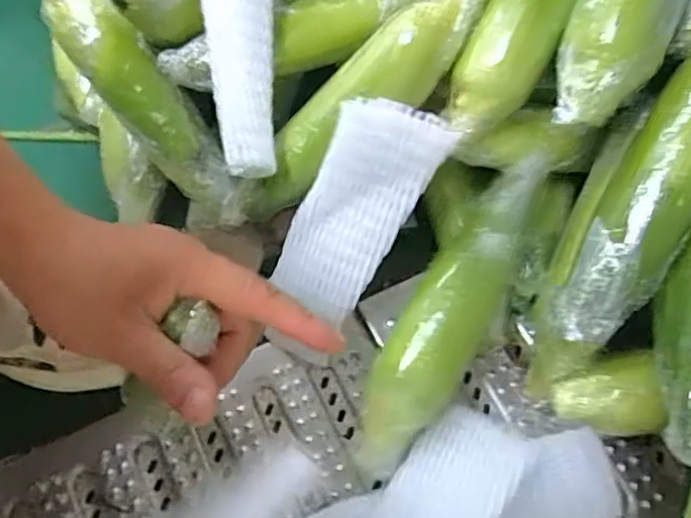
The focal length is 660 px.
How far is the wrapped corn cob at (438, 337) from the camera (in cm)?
46.0
